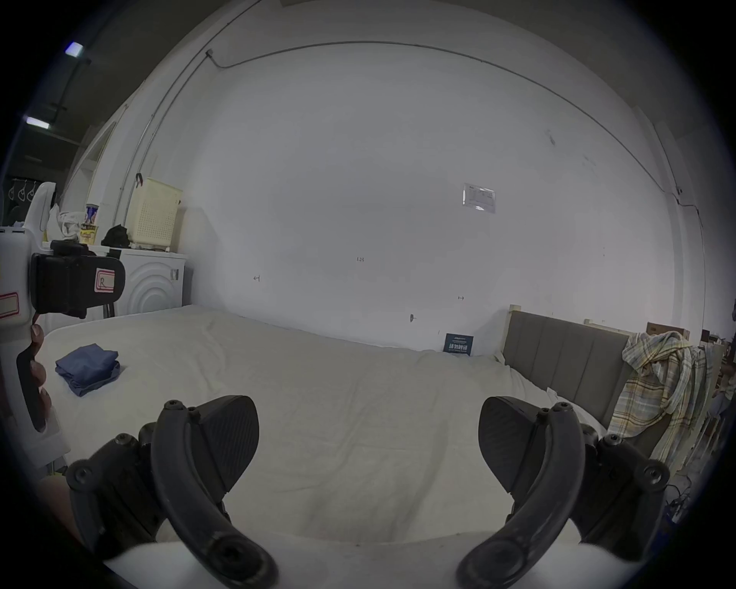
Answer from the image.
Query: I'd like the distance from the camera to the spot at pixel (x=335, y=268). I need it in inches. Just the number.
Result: 48.6
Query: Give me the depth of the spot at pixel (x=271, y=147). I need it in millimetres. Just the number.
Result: 1235
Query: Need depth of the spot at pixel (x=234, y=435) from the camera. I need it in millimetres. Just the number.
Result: 67
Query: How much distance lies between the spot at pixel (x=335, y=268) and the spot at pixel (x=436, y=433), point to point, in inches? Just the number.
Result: 39.2
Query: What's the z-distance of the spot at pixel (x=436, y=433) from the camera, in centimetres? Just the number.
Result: 43.7
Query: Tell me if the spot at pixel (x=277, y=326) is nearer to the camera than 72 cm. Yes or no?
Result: No
